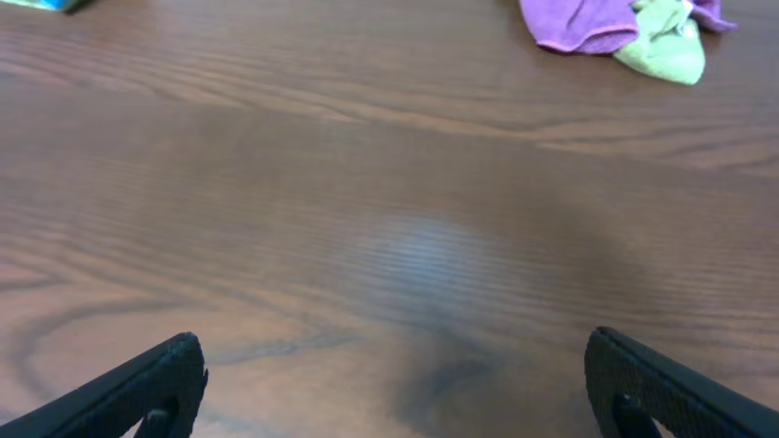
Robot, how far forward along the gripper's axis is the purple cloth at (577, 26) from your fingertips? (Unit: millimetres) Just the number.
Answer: 349
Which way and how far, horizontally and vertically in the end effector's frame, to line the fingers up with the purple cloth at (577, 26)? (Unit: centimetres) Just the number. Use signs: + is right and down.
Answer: 18.2, -8.2
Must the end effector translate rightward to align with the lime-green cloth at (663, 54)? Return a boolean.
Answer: True
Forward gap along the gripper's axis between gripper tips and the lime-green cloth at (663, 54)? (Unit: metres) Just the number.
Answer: 0.318
